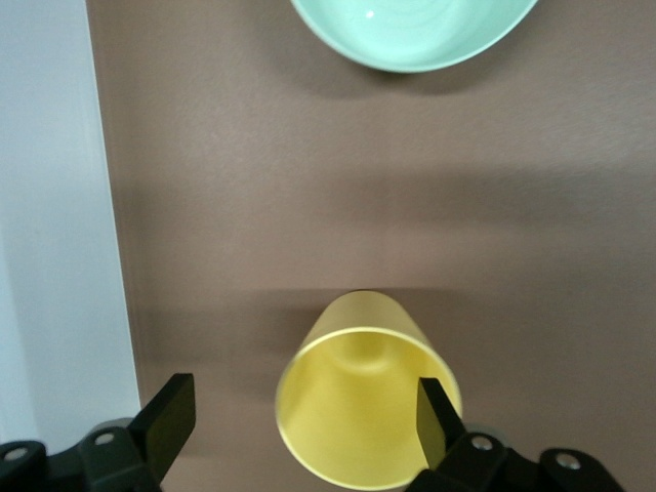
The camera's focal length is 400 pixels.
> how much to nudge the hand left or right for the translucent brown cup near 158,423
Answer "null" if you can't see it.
null
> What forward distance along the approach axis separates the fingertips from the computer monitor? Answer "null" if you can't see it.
null
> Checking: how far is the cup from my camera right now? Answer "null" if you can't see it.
217 mm
